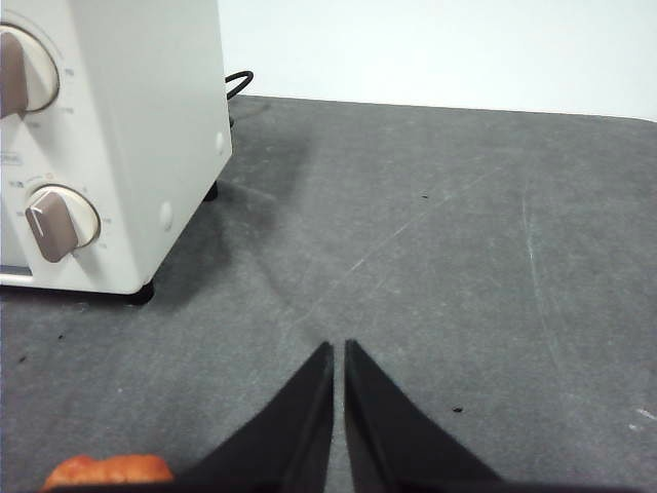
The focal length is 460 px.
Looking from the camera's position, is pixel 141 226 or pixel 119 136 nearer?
pixel 119 136

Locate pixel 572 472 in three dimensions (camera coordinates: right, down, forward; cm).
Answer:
(11.2, 10.8, 22.0)

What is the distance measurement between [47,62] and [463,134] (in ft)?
1.615

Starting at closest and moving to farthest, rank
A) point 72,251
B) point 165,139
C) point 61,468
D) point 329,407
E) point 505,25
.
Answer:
point 329,407, point 61,468, point 72,251, point 165,139, point 505,25

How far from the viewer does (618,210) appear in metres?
0.442

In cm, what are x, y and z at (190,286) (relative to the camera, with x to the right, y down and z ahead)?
(-10.1, 2.8, 32.0)

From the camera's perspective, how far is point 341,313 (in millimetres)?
305

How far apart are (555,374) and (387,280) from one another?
0.122 meters

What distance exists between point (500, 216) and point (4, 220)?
371 millimetres

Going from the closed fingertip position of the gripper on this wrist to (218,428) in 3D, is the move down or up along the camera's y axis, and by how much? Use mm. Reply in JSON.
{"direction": "down", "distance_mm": 62}

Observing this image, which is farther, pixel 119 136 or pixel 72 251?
pixel 72 251

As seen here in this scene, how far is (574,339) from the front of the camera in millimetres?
295

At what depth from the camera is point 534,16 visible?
0.610 m

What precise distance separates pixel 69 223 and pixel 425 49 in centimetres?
54.6

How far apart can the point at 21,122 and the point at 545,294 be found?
0.330 m

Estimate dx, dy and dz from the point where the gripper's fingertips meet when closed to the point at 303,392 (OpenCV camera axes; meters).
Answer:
(-0.008, 0.000, -0.032)

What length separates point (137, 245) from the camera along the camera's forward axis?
0.842 feet

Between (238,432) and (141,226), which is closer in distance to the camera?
(238,432)

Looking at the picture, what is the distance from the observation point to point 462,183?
18.70 inches

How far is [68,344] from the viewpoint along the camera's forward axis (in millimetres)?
272

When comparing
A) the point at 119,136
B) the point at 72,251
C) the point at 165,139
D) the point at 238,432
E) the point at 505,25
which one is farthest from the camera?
the point at 505,25

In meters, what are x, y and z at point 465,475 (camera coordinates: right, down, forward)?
(0.018, 0.033, 0.066)

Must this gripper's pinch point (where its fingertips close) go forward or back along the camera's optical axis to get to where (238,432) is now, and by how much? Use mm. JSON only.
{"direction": "back", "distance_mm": 45}

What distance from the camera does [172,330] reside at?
0.936 ft

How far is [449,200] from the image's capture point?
1.455ft

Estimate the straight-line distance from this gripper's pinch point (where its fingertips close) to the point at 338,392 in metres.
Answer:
0.136

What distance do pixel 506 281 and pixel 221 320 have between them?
0.205 m
